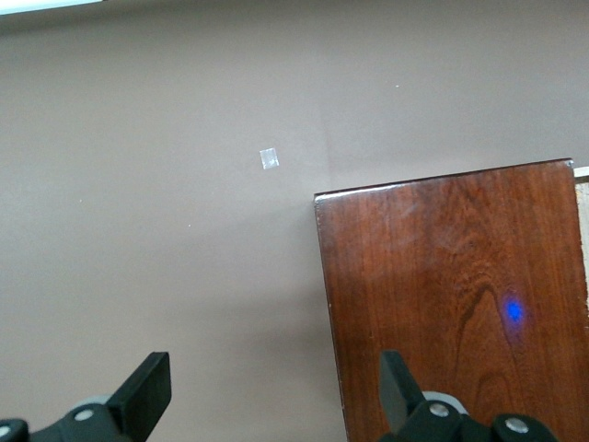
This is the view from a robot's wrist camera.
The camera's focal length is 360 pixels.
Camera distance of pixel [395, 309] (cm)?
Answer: roughly 35.5 cm
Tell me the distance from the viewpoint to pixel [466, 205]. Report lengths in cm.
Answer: roughly 35.1 cm
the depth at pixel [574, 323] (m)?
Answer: roughly 0.351 m
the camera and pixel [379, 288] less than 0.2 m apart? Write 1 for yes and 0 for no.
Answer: 0
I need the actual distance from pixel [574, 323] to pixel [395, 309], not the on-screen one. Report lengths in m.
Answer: roughly 0.178 m
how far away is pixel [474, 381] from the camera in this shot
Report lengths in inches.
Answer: roughly 14.0 in
